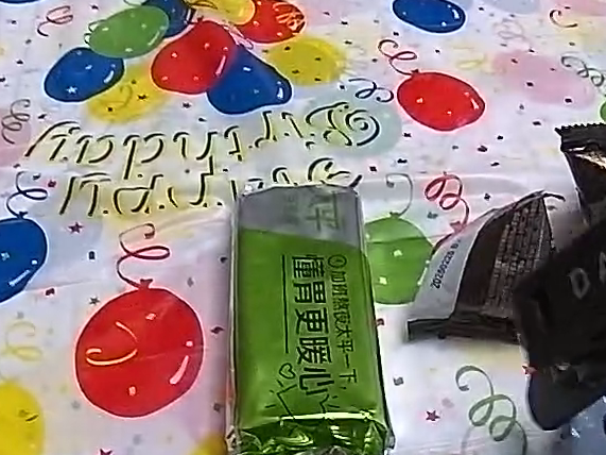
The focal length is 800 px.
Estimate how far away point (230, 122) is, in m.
0.33
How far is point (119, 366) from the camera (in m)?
0.25
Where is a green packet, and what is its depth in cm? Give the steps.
Position in the image: (305, 336)
Edges: (232, 338), (377, 338)
Size in the image = 377 - 232 = 145 px
True size ≈ 4.4 cm
Distance = focal length · true size / size in the image = 800 · 4.4 / 145 = 24.3 cm
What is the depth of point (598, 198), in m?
0.26
